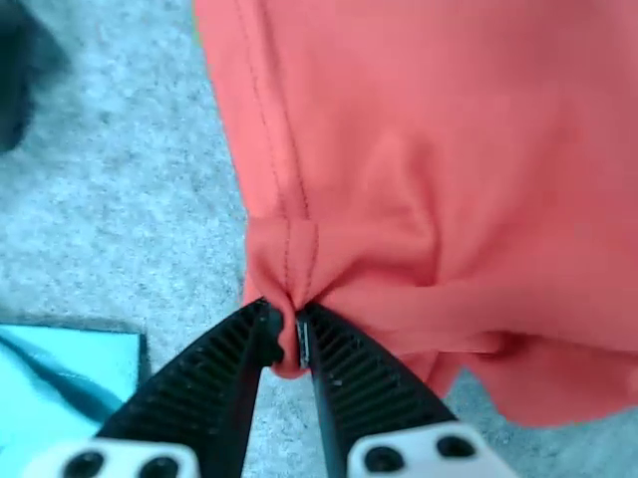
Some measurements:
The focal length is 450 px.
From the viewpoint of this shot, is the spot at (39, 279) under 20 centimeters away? Yes.
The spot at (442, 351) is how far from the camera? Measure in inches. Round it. 6 inches.
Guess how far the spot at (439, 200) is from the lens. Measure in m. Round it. 0.14 meters.
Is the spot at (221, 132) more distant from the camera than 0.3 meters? No.
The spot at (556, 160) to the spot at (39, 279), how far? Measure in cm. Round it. 17 centimeters.
